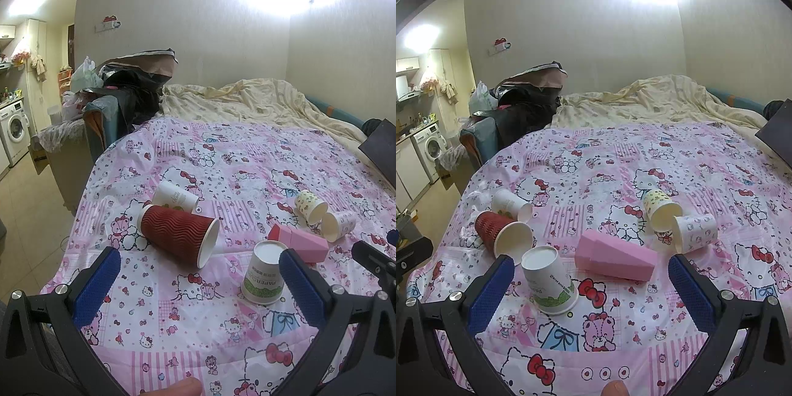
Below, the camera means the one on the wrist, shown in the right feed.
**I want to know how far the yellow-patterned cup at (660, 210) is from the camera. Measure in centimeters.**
32.5 cm.

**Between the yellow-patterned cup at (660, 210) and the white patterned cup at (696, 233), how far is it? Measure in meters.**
0.082 m.

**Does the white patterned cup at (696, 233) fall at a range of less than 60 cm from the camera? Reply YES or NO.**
YES.

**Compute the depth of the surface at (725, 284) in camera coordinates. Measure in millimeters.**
218 mm.

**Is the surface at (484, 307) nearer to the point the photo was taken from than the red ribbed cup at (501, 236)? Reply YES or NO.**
YES.

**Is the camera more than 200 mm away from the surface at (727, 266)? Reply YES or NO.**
YES.

